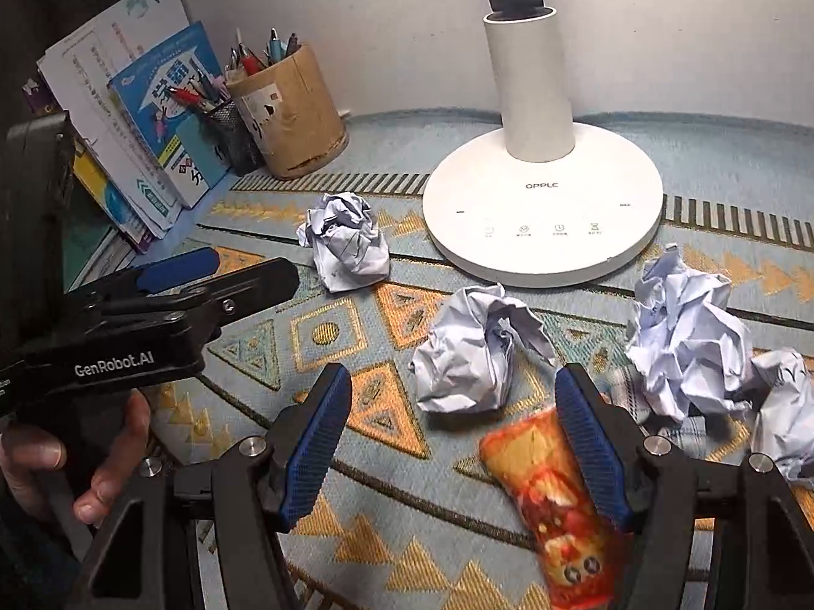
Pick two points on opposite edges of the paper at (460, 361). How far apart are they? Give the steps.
Physical span ≈ 5.6 cm
Endpoints: (416, 396), (528, 310)
Span in pixels = √((528 − 416)² + (396 − 310)²) = 141 px
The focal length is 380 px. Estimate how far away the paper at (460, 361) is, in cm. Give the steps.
Distance from the camera = focal length × physical span / span in pixels = 380 × 5.6 / 141 = 15.1 cm
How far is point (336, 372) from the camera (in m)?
0.110
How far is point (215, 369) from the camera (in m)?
0.217
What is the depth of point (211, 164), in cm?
41.2
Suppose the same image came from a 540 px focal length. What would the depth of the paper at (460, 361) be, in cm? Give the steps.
Distance from the camera = focal length × physical span / span in pixels = 540 × 5.6 / 141 = 21.4 cm
